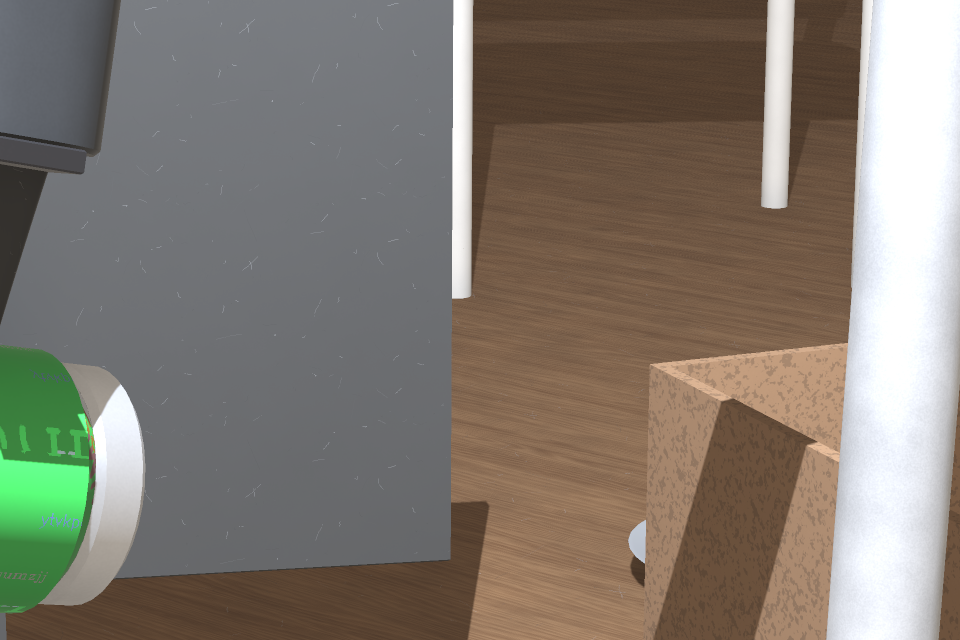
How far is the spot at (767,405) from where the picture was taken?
about 4.3 ft
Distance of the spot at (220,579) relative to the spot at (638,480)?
about 1.1 ft
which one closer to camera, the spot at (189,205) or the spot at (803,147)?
the spot at (189,205)
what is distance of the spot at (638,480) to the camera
about 6.1 ft
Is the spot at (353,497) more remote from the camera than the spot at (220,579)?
no
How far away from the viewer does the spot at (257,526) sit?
about 4.4 ft
